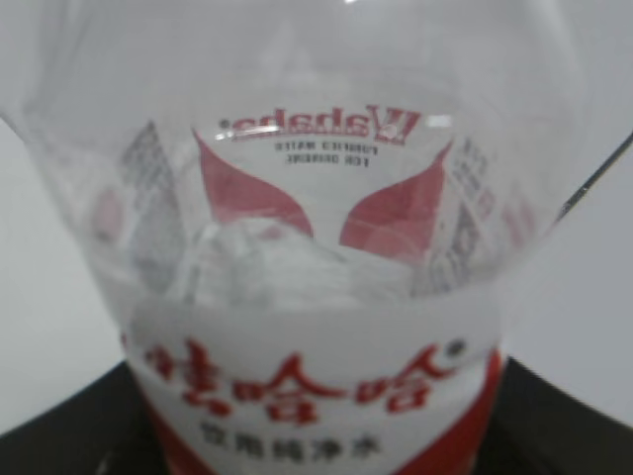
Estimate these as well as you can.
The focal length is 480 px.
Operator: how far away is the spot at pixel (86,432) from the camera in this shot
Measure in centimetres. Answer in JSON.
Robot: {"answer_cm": 6.5}
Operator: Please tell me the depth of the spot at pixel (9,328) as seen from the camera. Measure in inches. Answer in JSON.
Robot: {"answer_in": 12.3}
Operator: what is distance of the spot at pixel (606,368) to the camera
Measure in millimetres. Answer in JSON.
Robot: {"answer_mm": 276}
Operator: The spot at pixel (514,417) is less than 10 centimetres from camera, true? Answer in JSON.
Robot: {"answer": true}
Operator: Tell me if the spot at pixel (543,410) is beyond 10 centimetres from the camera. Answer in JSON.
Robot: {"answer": false}
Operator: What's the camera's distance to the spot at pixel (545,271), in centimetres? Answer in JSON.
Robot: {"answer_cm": 28.3}
